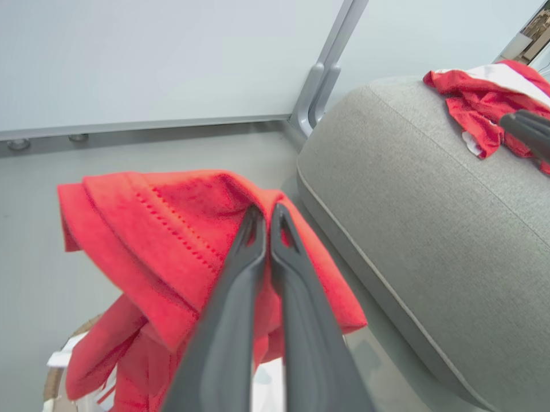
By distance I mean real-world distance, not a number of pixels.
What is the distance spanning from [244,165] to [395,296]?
0.457 m

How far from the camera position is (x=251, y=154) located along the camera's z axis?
773 mm

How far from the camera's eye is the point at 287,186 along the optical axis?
73.0 centimetres

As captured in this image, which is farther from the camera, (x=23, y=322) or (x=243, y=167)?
(x=243, y=167)

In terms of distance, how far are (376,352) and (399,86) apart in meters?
0.483

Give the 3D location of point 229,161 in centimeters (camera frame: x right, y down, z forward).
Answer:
(-11.6, -11.7, 71.9)

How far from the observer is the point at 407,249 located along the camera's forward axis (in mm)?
446

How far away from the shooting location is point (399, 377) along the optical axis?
1.703 ft

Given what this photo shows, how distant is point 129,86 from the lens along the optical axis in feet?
1.669

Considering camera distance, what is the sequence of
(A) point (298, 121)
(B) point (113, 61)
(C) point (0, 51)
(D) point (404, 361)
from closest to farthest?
(C) point (0, 51) < (B) point (113, 61) < (D) point (404, 361) < (A) point (298, 121)

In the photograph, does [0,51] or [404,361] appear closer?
[0,51]

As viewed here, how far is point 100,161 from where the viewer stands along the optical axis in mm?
579

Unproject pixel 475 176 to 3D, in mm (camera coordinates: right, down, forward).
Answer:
(272, -40, 386)

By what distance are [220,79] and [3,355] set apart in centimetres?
59.9

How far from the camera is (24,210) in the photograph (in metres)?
0.457

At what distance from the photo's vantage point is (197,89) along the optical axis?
59.5cm

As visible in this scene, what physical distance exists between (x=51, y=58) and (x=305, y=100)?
0.586 m

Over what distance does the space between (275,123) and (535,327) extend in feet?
2.522

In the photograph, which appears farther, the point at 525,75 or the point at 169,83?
the point at 169,83

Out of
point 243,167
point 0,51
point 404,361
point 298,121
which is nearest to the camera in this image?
point 0,51

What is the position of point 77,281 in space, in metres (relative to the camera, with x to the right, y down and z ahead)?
(-0.310, 0.120, 0.423)

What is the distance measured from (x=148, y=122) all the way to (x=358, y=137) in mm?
441

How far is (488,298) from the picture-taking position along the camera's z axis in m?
0.379
